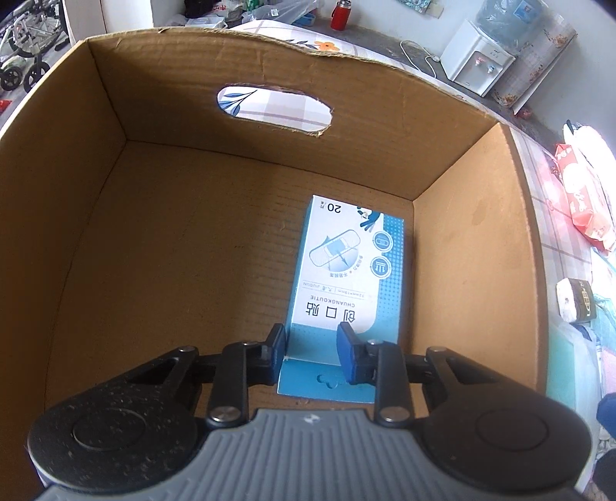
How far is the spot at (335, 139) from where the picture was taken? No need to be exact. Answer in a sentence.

The depth at the spot at (335, 139) is 19 cm.

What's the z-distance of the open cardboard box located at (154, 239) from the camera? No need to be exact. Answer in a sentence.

Measured from the camera, the open cardboard box located at (154, 239) is 18 cm away.

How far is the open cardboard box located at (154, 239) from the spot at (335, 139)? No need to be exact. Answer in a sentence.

The actual distance between the open cardboard box located at (154, 239) and the spot at (335, 139) is close to 15 cm.

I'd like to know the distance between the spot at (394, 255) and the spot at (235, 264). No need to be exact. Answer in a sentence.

Between the spot at (394, 255) and the spot at (235, 264), the distance is 10 cm.

